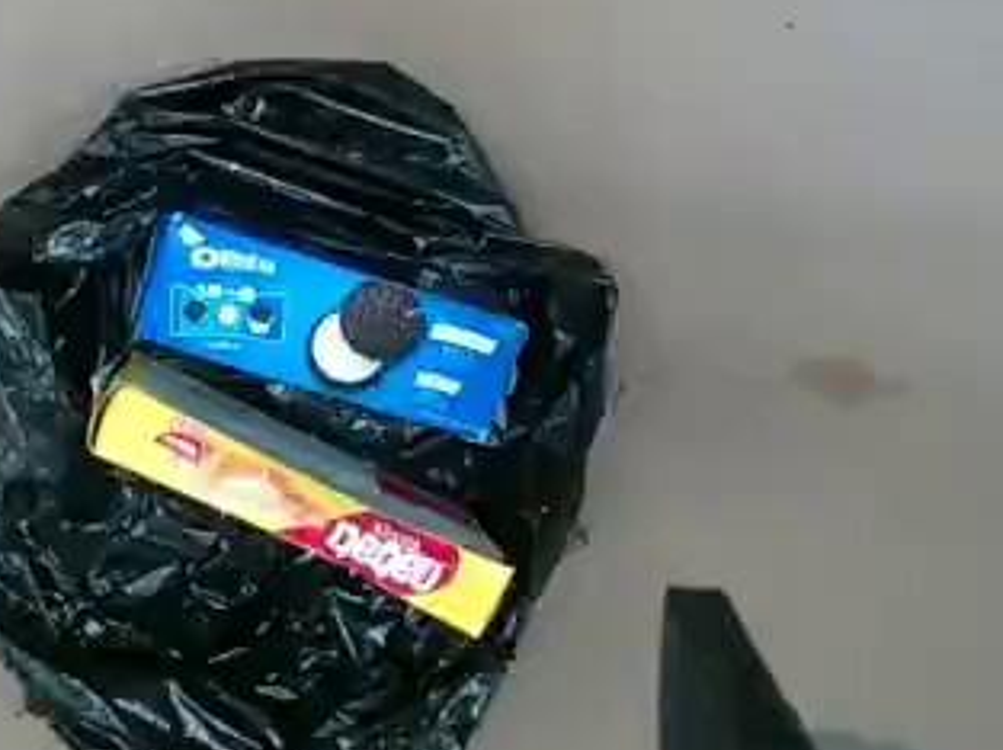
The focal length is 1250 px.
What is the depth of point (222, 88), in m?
0.59
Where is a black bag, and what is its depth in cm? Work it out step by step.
Pixel: (229, 681)
Endpoints: (26, 688), (508, 205)
Apparent size = sqrt((508 - 26)**2 + (688 - 205)**2) = 682 px
Actual size ~ 32.8 cm
Distance = focal length * actual size / apparent size = 1250 * 32.8 / 682 = 60.1 cm
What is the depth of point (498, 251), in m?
0.60
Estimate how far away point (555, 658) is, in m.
0.68
